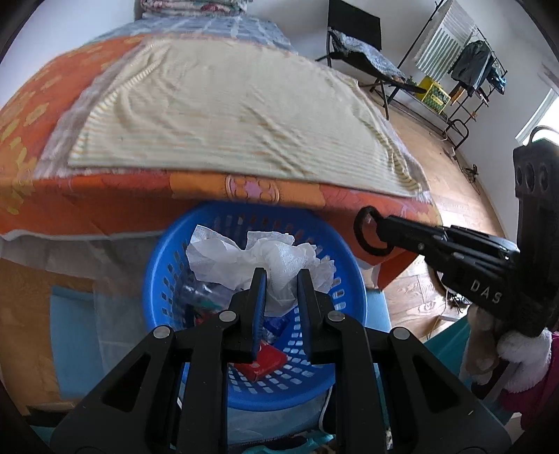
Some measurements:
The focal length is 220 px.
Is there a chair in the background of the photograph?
Yes, there is a black chair in the background.
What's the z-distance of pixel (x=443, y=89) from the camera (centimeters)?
Somewhere near 140.3 centimetres.
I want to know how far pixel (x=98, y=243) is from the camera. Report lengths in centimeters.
Approximately 37.1 centimetres.
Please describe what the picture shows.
The picture shows black gripper fingers at a crumpled white item above a round blue basket of assorted items, beside a raised surface covered in orange patterned fabric, with another black device held at the right.
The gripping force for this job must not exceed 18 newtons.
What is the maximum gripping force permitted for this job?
The maximum permitted gripping force is 18 newtons.
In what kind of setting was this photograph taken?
The photograph was taken indoors, in a room with pale walls.
